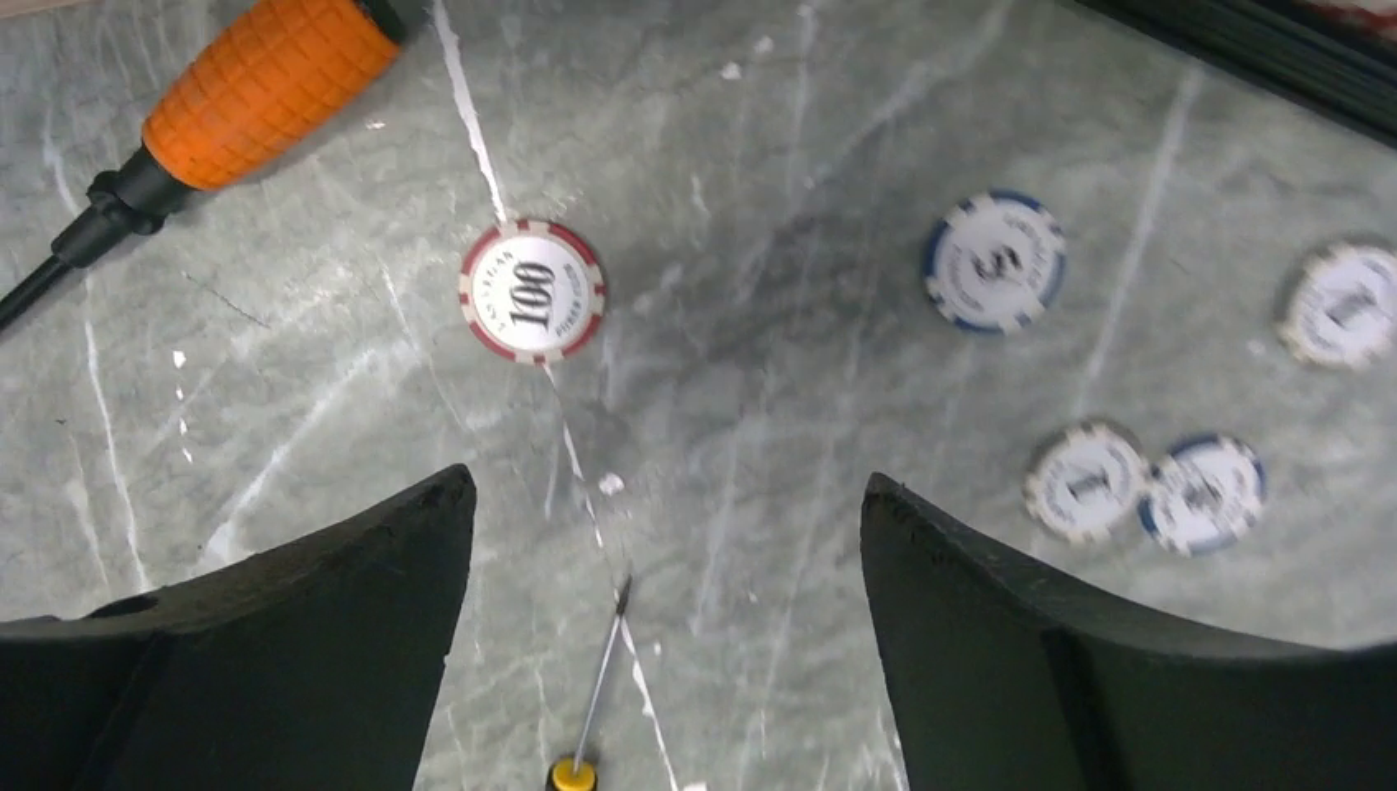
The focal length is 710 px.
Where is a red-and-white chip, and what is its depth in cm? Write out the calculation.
Location: (531, 271)
Endpoints: (510, 223), (555, 359)
Apparent size = √((555 − 510)² + (359 − 223)²) = 143 px
True size ≈ 3.9 cm
Depth = focal length × true size ÷ apparent size = 710 × 3.9 ÷ 143 = 19.4 cm
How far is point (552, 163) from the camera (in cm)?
19.1
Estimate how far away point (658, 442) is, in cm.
21.6
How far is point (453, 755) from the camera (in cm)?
24.6
